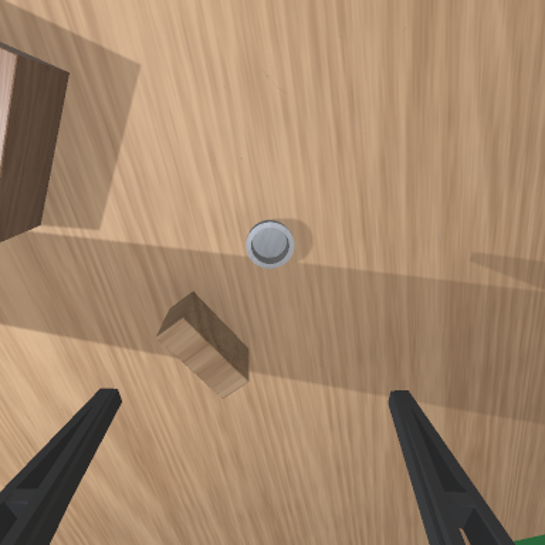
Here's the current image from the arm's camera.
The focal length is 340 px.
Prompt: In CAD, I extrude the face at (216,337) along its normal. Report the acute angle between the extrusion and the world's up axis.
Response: 90°.

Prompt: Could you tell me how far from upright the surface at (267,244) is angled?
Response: 90°.

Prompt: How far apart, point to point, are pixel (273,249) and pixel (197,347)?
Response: 0.09 m.

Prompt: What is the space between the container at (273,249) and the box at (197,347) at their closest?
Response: 0.05 m.

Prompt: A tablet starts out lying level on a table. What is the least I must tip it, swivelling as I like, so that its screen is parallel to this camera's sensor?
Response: 22°.

